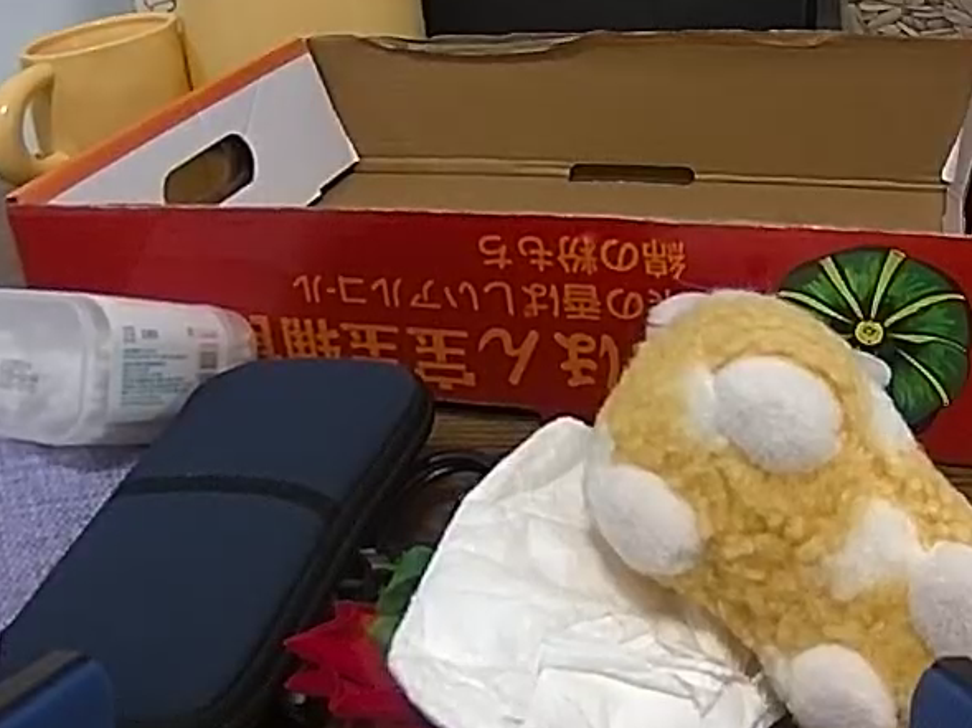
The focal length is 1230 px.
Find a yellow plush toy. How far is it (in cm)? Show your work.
Pixel: (754, 469)
Opposite edges: (717, 621), (904, 423)
Apparent size = sqrt((904 - 717)^2 + (621 - 423)^2) = 272 px
Physical size: about 5.3 cm
Distance = focal length * physical size / apparent size = 1230 * 5.3 / 272 = 24.0 cm
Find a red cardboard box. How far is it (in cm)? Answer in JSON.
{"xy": [745, 179], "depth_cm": 54.9}
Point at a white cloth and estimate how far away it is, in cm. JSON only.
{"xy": [543, 656], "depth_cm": 22.0}
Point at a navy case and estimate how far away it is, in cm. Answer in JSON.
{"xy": [231, 529], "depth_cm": 27.6}
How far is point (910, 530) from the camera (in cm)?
22.2
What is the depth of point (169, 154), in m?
0.486
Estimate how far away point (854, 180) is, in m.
0.532
